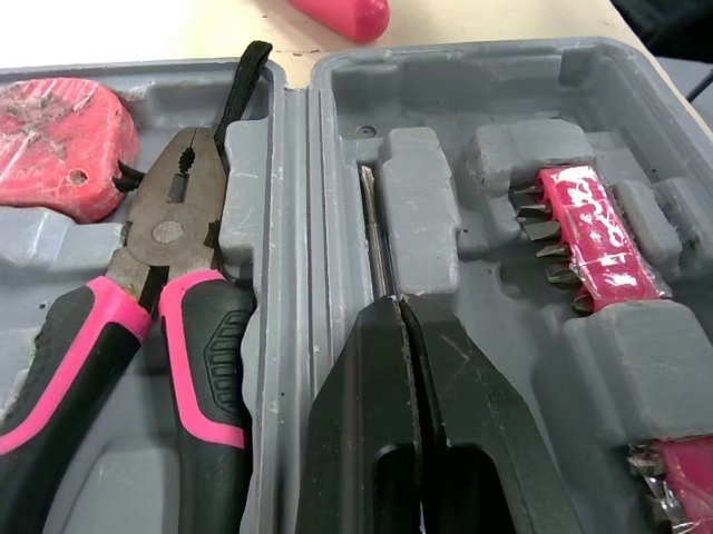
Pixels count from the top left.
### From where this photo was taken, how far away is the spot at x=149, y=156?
0.149 metres

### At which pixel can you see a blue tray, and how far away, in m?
I can't find the blue tray in this picture.

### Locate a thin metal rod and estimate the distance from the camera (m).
x=372, y=235, 0.121 metres

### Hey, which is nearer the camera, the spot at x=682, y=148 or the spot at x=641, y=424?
the spot at x=641, y=424

